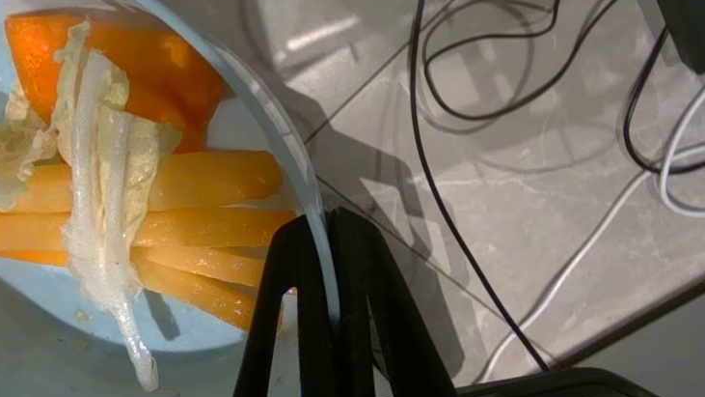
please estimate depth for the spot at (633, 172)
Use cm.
77 cm, roughly.
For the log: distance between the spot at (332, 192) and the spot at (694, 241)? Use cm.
Close to 48 cm.
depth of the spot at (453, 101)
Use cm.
Approximately 69 cm.
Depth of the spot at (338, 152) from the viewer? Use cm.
Looks like 71 cm.
